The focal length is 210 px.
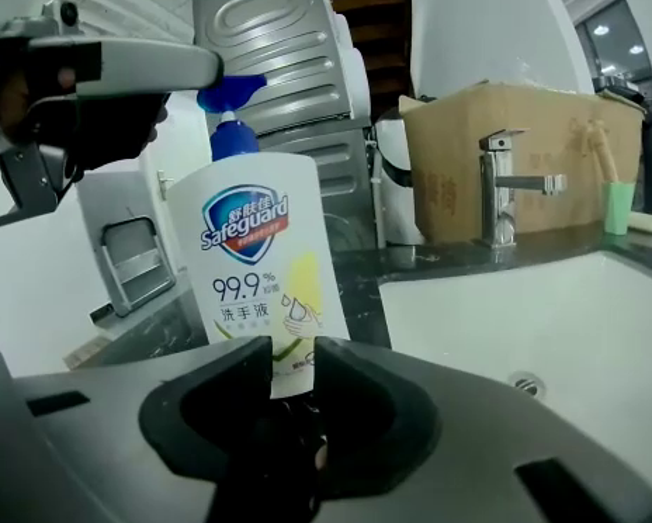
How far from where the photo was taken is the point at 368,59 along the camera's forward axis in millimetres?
1379

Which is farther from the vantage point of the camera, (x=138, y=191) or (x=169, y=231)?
(x=169, y=231)

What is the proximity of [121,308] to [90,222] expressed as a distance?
2.251 ft

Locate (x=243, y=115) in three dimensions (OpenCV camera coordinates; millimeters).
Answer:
(-243, -451, 534)

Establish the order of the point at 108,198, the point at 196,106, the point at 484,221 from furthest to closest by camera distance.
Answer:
the point at 196,106
the point at 108,198
the point at 484,221

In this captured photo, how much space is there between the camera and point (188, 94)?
1965mm

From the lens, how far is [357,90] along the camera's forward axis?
509mm

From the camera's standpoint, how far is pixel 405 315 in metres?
0.230

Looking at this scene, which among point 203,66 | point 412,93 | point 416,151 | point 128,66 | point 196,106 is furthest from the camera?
point 196,106

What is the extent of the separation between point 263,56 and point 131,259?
5.608 feet

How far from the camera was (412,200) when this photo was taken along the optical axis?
116.9 centimetres

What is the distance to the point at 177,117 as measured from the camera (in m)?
1.856

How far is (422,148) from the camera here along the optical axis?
0.576 metres

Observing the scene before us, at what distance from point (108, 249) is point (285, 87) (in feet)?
5.393

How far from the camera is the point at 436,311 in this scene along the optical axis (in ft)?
0.758

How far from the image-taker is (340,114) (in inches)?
20.44

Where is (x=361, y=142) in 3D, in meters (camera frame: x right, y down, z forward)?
(0.109, -0.327, 0.543)

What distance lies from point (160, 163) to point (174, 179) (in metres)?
0.251

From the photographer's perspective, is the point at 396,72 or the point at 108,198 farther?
the point at 396,72

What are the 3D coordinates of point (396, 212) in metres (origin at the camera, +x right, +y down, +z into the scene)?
(0.426, -0.279, 1.239)

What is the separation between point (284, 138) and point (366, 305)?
0.544 m

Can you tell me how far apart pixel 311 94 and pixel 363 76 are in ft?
0.571

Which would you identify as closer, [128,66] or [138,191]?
[128,66]
